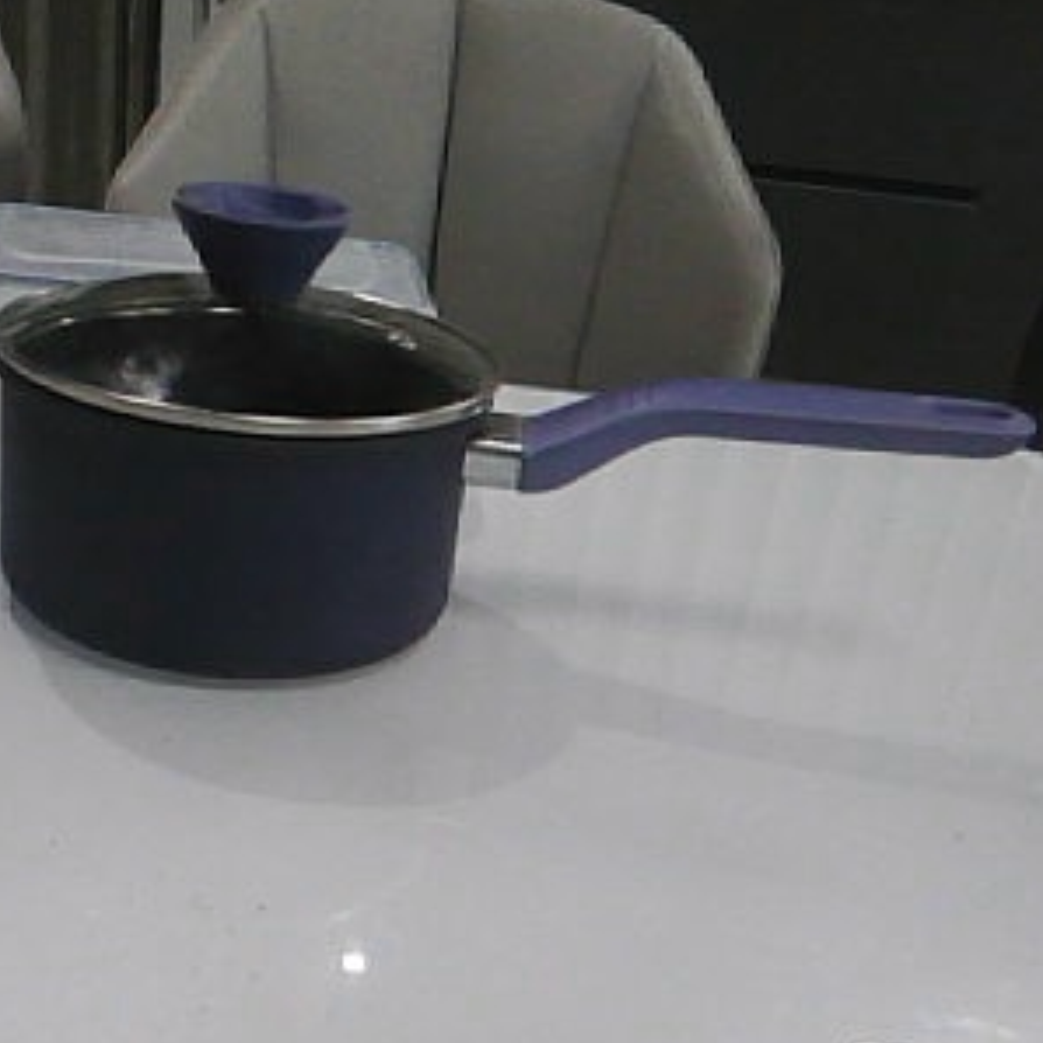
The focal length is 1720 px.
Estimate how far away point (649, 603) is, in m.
0.693
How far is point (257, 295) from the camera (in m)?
0.582
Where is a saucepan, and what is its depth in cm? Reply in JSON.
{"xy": [250, 446], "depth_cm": 52.4}
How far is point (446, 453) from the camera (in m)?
0.565
